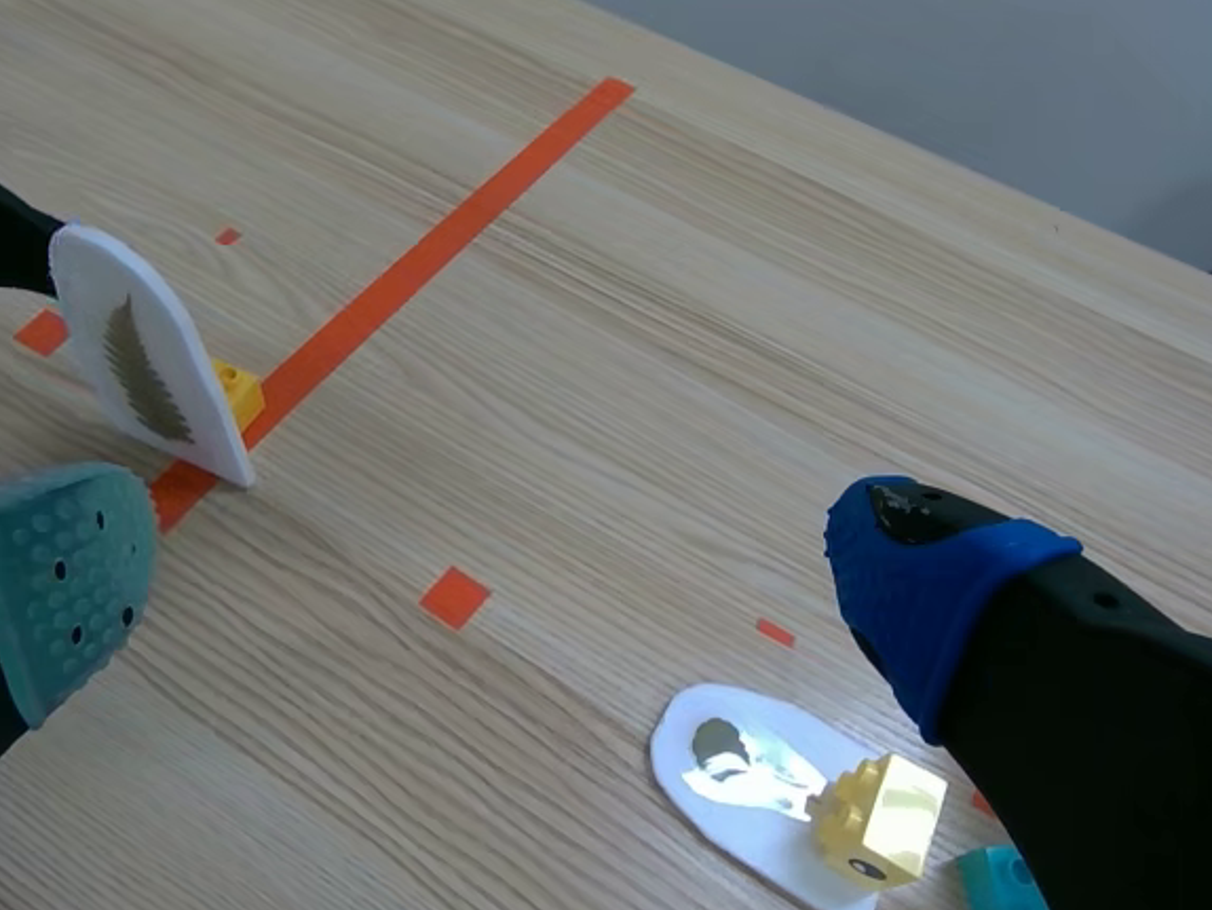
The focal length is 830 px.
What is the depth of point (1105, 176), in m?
1.254
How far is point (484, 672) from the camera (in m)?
0.296
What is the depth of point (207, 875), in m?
0.253
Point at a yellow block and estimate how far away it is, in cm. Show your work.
Pixel: (875, 820)
Endpoints: (845, 876), (904, 758)
Size in the image = √((904 - 845)² + (876 - 758)²) = 132 px
True size ≈ 4.3 cm
Distance = focal length · true size / size in the image = 830 · 4.3 / 132 = 27.0 cm
